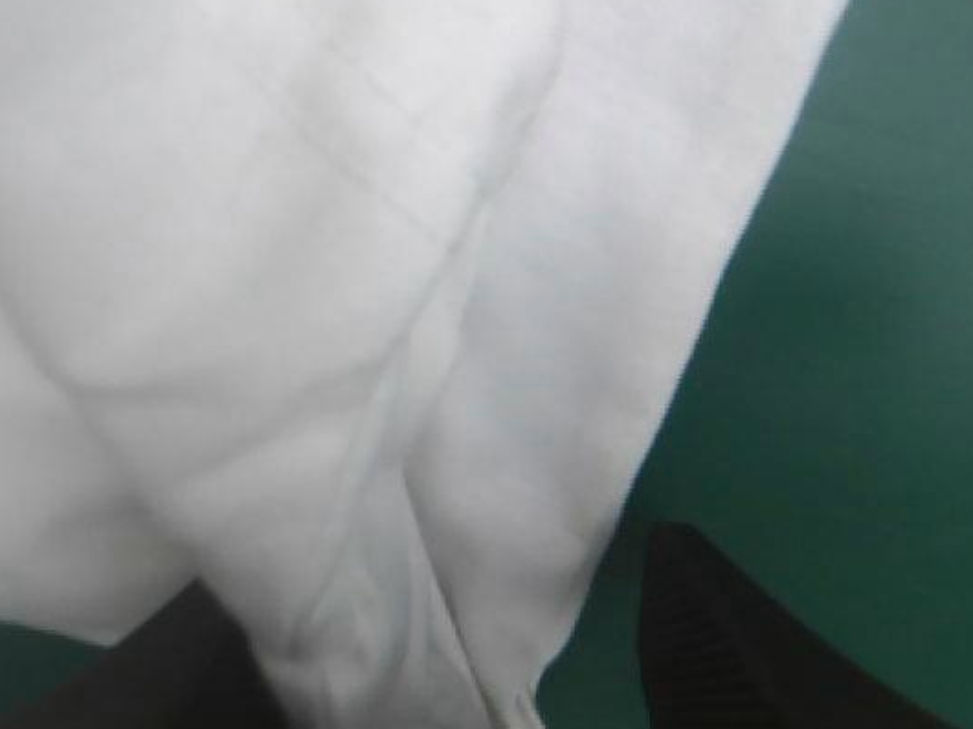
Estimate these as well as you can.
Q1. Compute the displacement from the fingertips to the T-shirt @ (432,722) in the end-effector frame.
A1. 0.6 cm left, 2.0 cm down, 0.4 cm back.

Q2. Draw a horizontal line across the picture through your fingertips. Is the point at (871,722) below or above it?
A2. Below.

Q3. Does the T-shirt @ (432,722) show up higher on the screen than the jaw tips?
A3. No.

